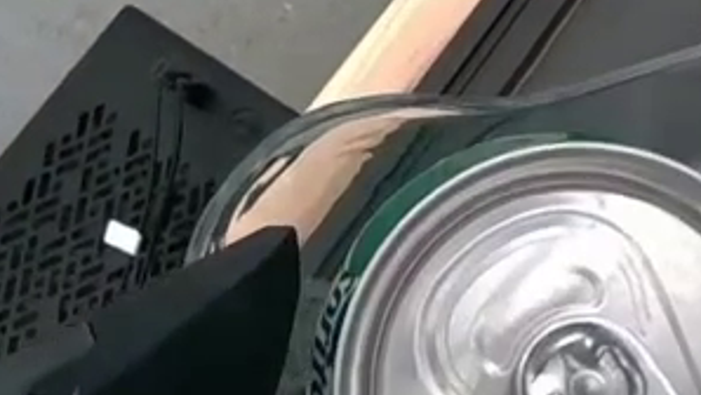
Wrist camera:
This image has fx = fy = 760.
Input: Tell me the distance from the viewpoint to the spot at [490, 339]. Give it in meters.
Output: 0.083 meters
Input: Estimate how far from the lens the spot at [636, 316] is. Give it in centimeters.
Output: 8.1 centimeters
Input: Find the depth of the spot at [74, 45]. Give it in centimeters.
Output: 115.6 centimeters
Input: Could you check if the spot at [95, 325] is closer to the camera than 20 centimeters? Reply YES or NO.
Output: YES
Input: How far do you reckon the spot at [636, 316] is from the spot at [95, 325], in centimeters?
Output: 5.6 centimeters
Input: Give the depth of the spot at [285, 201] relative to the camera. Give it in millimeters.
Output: 209 millimeters
